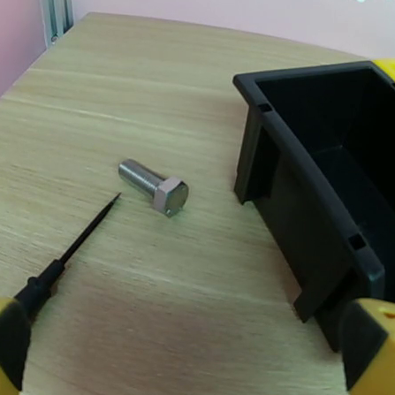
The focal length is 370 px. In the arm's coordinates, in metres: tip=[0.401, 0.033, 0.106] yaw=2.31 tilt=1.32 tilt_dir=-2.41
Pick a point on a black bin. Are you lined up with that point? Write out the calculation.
Black bin: at (285, 213)
Going straight down, the gripper lands at: (178, 387)
Offset right in the picture: about 0.059 m
Offset up in the picture: about 0.088 m
Picture right, in the arm's axes = (cos(yaw), sin(yaw)) = (cos(2.31), sin(2.31)) = (-0.674, 0.739)
Picture up, in the arm's axes = (-sin(yaw), cos(yaw)) = (-0.739, -0.674)
Move = offset right * picture right + offset up * picture up = 0.059 * (-0.674, 0.739) + 0.088 * (-0.739, -0.674) = (-0.105, -0.016) m
Goal = tip + move = (0.401, 0.033) + (-0.105, -0.016) = (0.296, 0.017) m
Distance to move = sqrt((-0.105)^2 + (-0.016)^2) = 0.106 m
Lined up (within 0.02 m)? 0.106 >= 0.02, so no
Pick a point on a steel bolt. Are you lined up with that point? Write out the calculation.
Steel bolt: at (153, 187)
Going straight down, the gripper lands at: (178, 387)
Offset right in the picture: about -0.017 m
Offset up in the picture: about 0.122 m
Picture right, in the arm's axes = (cos(yaw), sin(yaw)) = (cos(2.31), sin(2.31)) = (-0.674, 0.739)
Picture up, in the arm's axes = (-sin(yaw), cos(yaw)) = (-0.739, -0.674)
Move = offset right * picture right + offset up * picture up = -0.017 * (-0.674, 0.739) + 0.122 * (-0.739, -0.674) = (-0.079, -0.095) m
Goal = tip + move = (0.401, 0.033) + (-0.079, -0.095) = (0.322, -0.062) m
Distance to move = sqrt((-0.079)^2 + (-0.095)^2) = 0.124 m
Lined up (within 0.02 m)? 0.124 >= 0.02, so no
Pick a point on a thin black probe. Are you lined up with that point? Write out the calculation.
Thin black probe: at (56, 270)
Going straight down, the gripper lands at: (178, 387)
Offset right in the picture: about -0.069 m
Offset up in the picture: about 0.062 m
Picture right, in the arm's axes = (cos(yaw), sin(yaw)) = (cos(2.31), sin(2.31)) = (-0.674, 0.739)
Picture up, in the arm's axes = (-sin(yaw), cos(yaw)) = (-0.739, -0.674)
Move = offset right * picture right + offset up * picture up = -0.069 * (-0.674, 0.739) + 0.062 * (-0.739, -0.674) = (0.001, -0.093) m
Goal = tip + move = (0.401, 0.033) + (0.001, -0.093) = (0.402, -0.060) m
Distance to move = sqrt(0.001^2 + (-0.093)^2) = 0.093 m
Lined up (within 0.02 m)? 0.093 >= 0.02, so no
